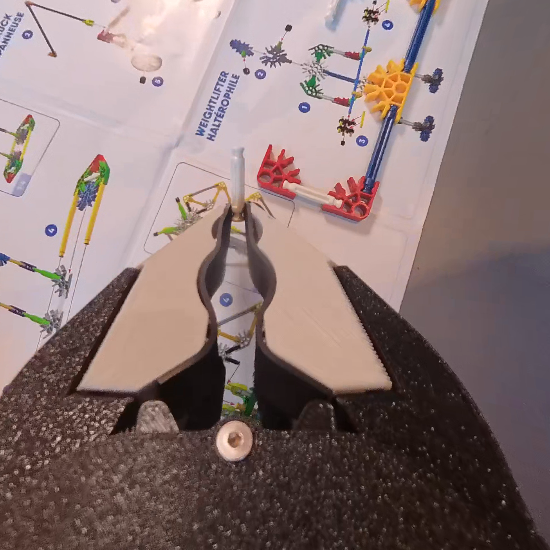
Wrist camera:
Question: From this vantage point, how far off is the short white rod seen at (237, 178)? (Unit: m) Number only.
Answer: 0.132

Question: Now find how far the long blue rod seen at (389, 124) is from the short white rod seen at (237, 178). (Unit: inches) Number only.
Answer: 3.9

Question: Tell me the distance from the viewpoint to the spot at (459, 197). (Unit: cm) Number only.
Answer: 18.0

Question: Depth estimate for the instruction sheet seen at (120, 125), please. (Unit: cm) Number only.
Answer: 16.7

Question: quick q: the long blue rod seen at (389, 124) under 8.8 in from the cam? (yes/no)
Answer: Yes.

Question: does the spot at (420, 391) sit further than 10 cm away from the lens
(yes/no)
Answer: No.

